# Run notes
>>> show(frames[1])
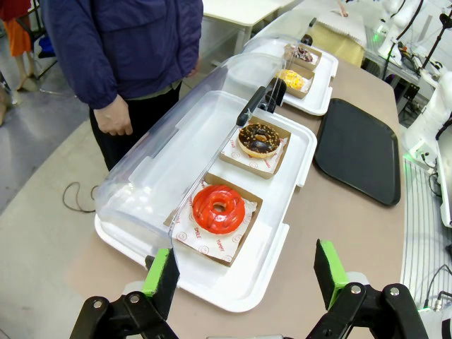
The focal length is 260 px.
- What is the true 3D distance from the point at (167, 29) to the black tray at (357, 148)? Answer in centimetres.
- Roughly 57.8 cm
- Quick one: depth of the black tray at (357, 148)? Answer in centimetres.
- Roughly 64.0 cm
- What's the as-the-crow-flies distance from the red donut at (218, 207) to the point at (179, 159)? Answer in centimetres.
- Roughly 14.7 cm
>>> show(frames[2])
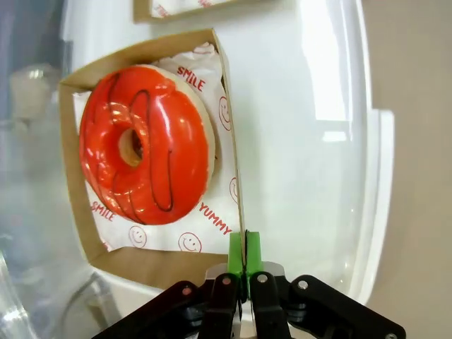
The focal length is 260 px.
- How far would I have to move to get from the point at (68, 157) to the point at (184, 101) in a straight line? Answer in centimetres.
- Roughly 10.0 cm
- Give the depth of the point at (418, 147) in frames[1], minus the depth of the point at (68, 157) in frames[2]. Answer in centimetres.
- 69.1 cm
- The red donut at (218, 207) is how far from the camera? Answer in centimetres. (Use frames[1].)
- Roughly 44.1 cm
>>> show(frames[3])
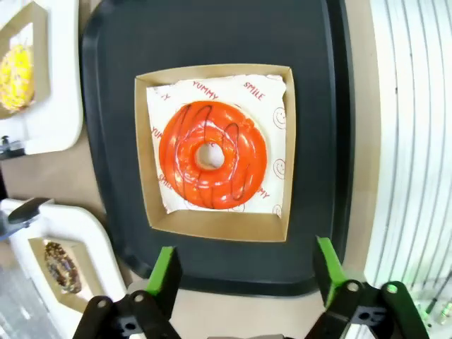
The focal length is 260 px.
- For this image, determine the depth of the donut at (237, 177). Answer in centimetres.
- Roughly 20.7 cm
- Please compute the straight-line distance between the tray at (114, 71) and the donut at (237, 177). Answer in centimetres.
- Roughly 17.2 cm
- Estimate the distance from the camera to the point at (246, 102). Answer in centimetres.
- Roughly 20.9 cm
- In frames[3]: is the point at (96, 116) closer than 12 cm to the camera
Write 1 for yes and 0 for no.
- 0
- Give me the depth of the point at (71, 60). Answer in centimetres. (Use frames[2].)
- Roughly 22.5 cm
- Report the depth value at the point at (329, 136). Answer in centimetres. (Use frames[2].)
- Roughly 17.7 cm
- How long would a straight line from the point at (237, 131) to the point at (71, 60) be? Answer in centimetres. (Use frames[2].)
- Roughly 20.1 cm
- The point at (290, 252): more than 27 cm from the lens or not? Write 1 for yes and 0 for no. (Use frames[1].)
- 1
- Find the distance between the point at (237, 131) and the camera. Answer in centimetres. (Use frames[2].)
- Roughly 19.9 cm
